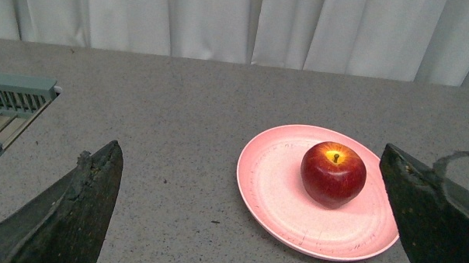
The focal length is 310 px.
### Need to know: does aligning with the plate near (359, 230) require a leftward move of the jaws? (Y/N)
N

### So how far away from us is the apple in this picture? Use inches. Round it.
15

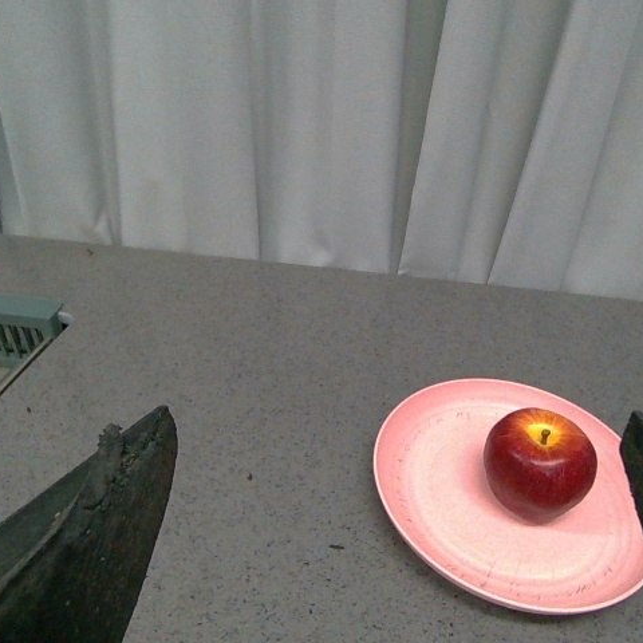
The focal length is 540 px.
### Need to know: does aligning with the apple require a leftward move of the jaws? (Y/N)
N

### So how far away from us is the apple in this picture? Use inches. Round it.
15

